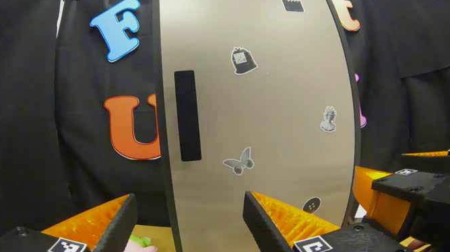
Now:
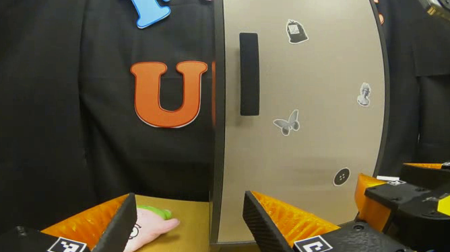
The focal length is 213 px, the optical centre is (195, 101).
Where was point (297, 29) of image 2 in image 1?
[244, 58]
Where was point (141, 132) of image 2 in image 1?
[119, 165]
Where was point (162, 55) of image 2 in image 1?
[133, 88]
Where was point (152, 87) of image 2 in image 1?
[126, 121]
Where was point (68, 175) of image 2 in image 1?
[55, 207]
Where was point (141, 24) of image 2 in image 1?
[111, 58]
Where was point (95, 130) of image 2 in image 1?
[76, 163]
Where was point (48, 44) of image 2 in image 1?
[24, 82]
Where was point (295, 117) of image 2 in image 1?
[248, 155]
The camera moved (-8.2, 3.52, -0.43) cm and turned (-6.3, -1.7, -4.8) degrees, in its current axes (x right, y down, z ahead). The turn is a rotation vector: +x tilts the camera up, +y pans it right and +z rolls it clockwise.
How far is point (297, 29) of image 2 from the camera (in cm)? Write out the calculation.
In image 1: (244, 58)
Lens distortion: too large to triangulate
Depth ≈ 31.9 cm
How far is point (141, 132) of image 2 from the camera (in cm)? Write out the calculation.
In image 1: (119, 165)
Lens distortion: too large to triangulate
Depth ≈ 77.7 cm
